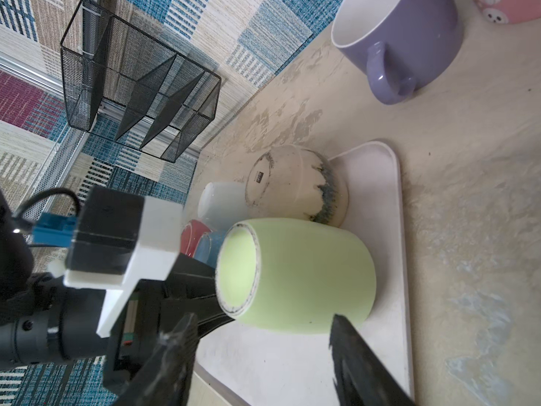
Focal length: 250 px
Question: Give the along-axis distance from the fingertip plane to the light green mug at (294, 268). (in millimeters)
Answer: 65 millimeters.

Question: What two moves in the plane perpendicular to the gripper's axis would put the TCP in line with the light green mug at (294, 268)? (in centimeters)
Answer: To center the light green mug at (294, 268) on the tool axis, the gripper moves 1.9 centimeters to the right and 3.1 centimeters down.

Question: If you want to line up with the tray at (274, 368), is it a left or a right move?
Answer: It's right for the tray at (274, 368).

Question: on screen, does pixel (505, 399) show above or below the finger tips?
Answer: Pixel (505, 399) appears below the finger tips in the image.

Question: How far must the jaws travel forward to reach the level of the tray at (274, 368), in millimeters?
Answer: Roughly 105 millimeters.

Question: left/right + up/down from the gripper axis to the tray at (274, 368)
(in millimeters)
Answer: The alignment correction needed for the tray at (274, 368) in the gripper's frame is 10 millimeters to the right and 208 millimeters down.

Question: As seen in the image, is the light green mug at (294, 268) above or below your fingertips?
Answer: The light green mug at (294, 268) appears above the fingertips in the image.

